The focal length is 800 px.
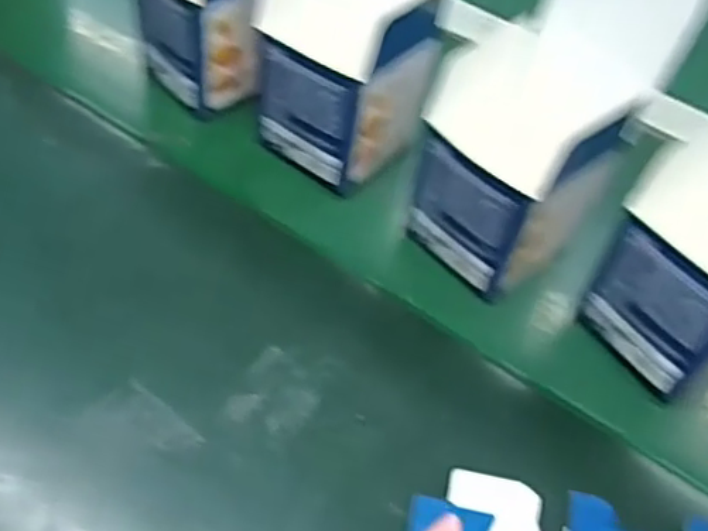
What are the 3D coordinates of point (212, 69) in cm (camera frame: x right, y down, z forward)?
(-9.9, -13.2, 54.8)

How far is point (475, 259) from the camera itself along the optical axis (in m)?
0.490

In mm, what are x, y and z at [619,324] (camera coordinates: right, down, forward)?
(151, 36, 477)

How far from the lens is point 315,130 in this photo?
20.51 inches

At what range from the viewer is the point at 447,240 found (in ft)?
1.634

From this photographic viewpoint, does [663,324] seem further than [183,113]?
No

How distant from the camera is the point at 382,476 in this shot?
42.5 centimetres

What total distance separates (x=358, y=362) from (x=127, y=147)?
23.1cm

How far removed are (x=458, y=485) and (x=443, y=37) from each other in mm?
273

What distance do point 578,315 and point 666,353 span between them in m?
0.058

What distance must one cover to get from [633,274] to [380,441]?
0.541ft

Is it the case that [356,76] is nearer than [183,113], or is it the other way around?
[356,76]

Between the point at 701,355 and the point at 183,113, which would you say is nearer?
the point at 701,355

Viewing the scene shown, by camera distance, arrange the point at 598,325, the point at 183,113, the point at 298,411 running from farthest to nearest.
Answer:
the point at 183,113 → the point at 598,325 → the point at 298,411

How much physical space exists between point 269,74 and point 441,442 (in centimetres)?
25.7

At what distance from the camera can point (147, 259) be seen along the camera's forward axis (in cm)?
51.3

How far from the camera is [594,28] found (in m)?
0.444

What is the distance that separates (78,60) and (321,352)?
46.6 cm

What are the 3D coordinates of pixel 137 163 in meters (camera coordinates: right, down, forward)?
(-0.152, -0.070, 0.549)

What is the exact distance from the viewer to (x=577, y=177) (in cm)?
48.6

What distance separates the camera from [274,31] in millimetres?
494

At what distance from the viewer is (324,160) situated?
531mm

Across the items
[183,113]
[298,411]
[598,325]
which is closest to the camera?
[298,411]
